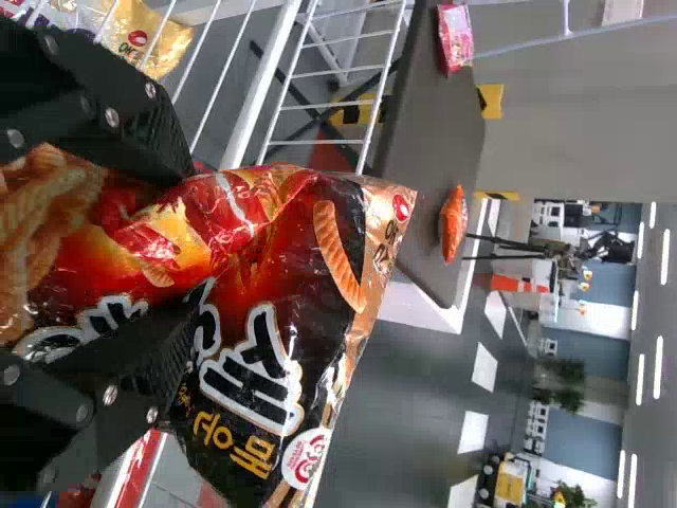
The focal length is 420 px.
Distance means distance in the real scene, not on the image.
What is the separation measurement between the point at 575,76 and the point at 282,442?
168.6 centimetres

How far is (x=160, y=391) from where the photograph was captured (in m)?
0.127

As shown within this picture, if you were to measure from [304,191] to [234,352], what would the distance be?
0.062 metres

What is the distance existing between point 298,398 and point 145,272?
68 millimetres

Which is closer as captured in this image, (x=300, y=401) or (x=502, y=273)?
(x=300, y=401)

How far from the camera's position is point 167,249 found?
14.4 cm

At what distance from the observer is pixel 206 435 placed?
140mm

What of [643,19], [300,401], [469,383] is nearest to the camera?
[300,401]

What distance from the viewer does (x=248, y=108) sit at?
29.1cm

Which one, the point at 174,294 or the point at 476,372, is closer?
the point at 174,294

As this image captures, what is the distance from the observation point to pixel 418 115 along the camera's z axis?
1017mm

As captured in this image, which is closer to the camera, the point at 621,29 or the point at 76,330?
the point at 76,330

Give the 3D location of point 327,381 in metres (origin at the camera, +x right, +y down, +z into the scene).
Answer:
(-0.005, 0.045, 0.143)

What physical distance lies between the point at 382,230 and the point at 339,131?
1864 millimetres

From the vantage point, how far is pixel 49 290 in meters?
0.139

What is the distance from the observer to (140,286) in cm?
14.5

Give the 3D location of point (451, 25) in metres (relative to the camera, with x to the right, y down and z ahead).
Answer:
(0.279, -0.585, 1.070)

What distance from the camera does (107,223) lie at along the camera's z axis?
0.142m

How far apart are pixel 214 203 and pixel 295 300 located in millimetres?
45

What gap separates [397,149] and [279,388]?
85.3cm

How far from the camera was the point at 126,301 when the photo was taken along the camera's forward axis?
5.74 inches

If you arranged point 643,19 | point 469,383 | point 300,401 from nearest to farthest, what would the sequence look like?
point 300,401 → point 643,19 → point 469,383

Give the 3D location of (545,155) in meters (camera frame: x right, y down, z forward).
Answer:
(0.860, -0.412, 1.765)
